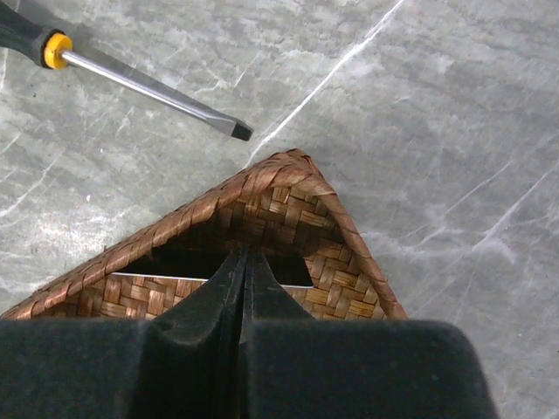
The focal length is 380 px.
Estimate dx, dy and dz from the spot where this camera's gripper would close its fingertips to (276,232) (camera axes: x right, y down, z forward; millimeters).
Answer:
(11, -6, 53)

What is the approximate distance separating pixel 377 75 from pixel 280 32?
0.172 feet

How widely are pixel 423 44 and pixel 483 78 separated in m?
0.034

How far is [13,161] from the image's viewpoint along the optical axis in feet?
0.650

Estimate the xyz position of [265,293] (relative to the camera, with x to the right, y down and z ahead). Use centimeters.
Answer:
(-0.3, 2.1, 9.4)

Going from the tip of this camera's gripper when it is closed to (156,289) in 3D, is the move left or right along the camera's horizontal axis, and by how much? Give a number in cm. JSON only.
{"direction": "left", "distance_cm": 5.6}

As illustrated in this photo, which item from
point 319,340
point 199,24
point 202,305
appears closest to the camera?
point 319,340

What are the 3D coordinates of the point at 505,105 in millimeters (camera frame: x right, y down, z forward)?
(112, -52, 192)

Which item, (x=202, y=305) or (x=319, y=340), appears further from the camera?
(x=202, y=305)

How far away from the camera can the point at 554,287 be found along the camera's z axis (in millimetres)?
209

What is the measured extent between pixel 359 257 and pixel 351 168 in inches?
3.30

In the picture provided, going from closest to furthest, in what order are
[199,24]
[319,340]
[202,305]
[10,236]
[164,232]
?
[319,340] < [202,305] < [164,232] < [199,24] < [10,236]

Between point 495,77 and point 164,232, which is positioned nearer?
point 164,232

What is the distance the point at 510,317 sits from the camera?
0.698ft

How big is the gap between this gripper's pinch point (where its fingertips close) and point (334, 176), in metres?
0.074

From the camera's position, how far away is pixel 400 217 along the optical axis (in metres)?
0.203

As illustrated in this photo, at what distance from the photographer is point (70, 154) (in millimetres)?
197

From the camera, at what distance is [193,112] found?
0.615 ft

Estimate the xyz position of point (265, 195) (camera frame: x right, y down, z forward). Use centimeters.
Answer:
(-0.7, -0.7, 19.7)

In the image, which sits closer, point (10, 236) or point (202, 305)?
point (202, 305)

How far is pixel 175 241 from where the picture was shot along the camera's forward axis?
0.203 metres

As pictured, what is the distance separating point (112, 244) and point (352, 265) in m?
0.132

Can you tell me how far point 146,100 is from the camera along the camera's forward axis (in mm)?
193

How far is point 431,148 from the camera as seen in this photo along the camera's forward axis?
0.644 ft

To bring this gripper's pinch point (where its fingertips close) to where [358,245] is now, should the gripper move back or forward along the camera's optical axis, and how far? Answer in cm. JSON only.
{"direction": "back", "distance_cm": 2.7}

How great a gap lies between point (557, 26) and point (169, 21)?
0.616 ft

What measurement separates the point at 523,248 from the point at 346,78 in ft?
0.426
